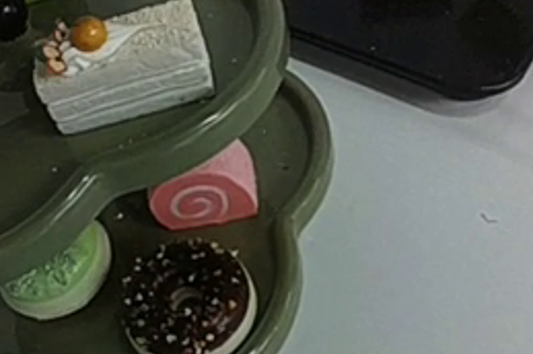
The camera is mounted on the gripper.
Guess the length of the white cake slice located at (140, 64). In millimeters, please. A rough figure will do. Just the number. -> 66
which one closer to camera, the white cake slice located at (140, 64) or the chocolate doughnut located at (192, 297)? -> white cake slice
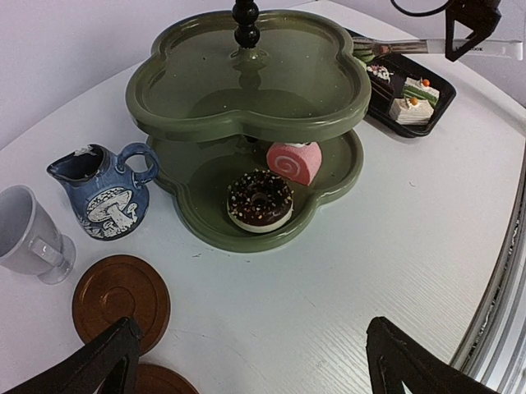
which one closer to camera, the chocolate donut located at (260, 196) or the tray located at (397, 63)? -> chocolate donut
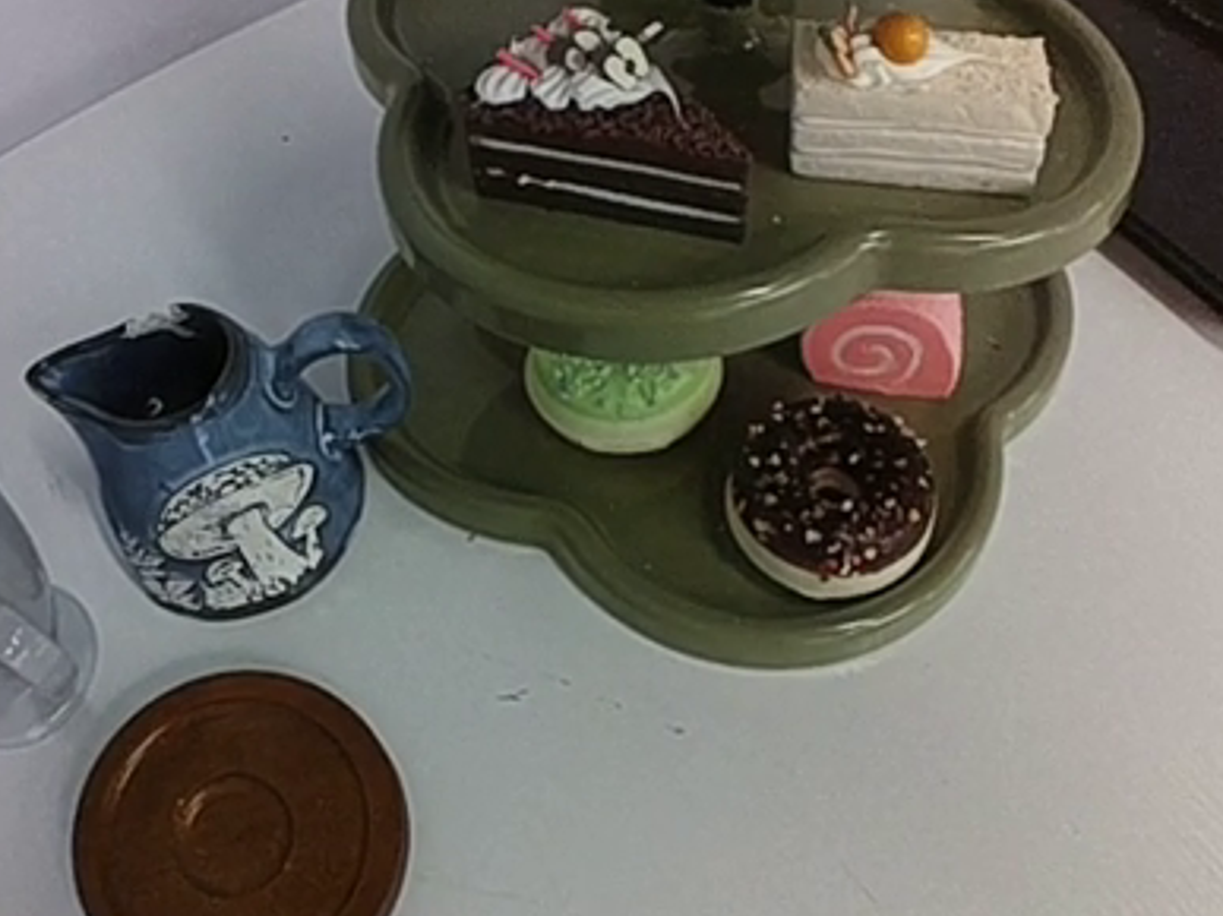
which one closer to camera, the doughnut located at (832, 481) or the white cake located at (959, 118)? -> white cake
